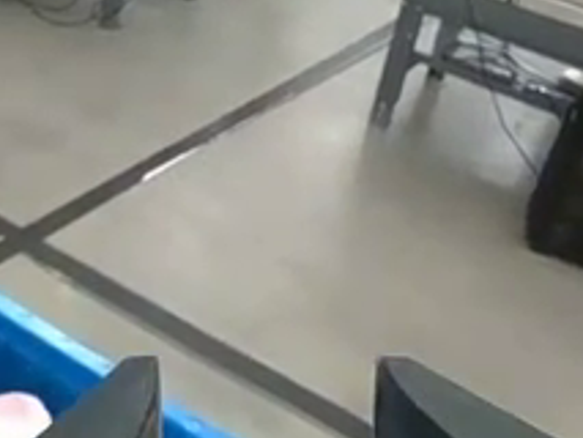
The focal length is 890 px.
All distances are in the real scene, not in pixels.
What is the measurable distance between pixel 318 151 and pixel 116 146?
69.5 cm

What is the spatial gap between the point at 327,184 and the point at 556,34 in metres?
0.847

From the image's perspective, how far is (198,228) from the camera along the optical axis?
2581 millimetres

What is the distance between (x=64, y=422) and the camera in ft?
0.270

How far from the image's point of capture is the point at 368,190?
2947 mm

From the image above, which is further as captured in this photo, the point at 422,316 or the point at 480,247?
the point at 480,247

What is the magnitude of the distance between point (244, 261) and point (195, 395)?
21.76 inches

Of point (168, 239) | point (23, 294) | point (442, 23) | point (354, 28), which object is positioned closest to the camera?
point (23, 294)

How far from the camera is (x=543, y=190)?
2.788 m

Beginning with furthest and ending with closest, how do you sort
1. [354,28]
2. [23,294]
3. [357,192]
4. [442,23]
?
[354,28] > [442,23] > [357,192] > [23,294]

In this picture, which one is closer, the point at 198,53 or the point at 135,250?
the point at 135,250

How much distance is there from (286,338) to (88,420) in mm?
2193

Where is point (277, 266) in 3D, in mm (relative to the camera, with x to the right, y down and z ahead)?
(-45, 134, 2505)

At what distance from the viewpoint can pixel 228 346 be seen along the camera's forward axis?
7.180 ft

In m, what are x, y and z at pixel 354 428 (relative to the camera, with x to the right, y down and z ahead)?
(0.138, 0.476, 2.045)

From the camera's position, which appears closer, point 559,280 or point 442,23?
point 559,280

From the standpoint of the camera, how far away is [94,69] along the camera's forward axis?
329.4cm

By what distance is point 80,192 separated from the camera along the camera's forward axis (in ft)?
8.555

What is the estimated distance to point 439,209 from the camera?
115.43 inches

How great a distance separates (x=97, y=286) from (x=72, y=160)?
0.616 m

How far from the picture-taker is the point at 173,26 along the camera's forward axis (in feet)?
12.284

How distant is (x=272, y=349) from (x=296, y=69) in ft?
5.515

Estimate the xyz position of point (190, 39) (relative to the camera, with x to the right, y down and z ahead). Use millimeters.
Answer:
(-424, -736, 3667)
